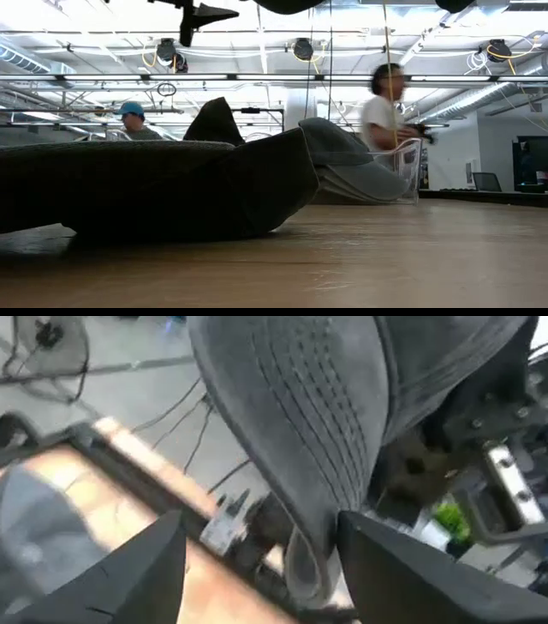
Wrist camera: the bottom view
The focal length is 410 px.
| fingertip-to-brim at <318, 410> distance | 0.034 metres |
